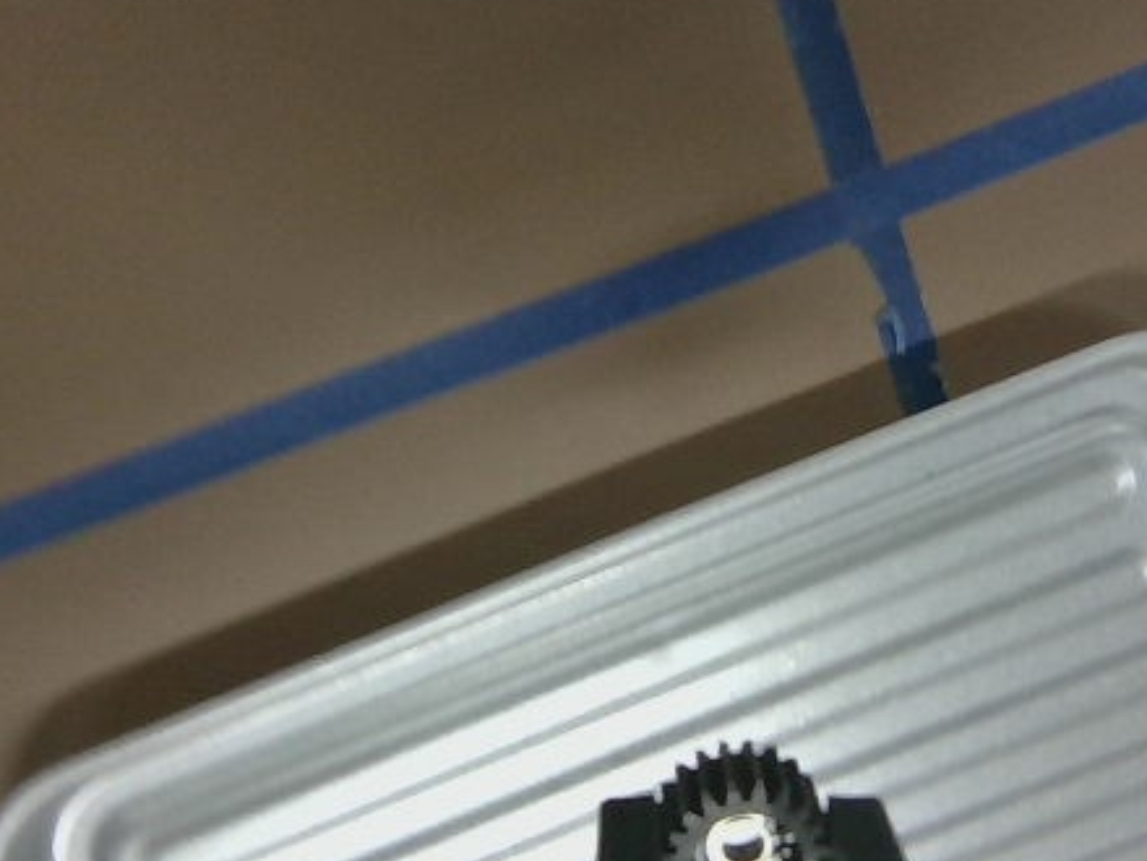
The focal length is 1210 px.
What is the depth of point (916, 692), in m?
0.24
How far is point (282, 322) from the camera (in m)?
0.22
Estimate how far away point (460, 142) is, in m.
0.21
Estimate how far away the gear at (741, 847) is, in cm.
14.3
